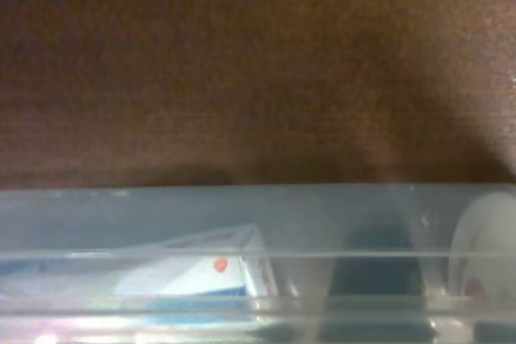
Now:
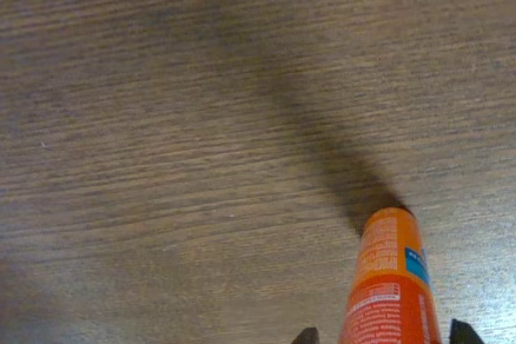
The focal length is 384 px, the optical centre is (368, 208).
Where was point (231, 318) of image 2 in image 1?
out of view
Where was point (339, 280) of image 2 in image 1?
out of view
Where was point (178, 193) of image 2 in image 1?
out of view
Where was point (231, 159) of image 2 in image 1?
out of view
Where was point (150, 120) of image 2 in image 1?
out of view
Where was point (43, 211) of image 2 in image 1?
out of view
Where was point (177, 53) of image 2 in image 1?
out of view
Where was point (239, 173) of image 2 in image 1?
out of view
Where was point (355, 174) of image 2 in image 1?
out of view
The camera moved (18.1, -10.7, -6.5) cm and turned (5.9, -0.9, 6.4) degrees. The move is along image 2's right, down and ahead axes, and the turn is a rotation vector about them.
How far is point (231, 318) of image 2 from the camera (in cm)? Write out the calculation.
Same point in image 1: out of view, so can't triangulate
Depth by eye ≈ 20.3 cm
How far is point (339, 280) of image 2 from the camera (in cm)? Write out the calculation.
Same point in image 1: out of view, so can't triangulate
Depth by eye ≈ 19.7 cm
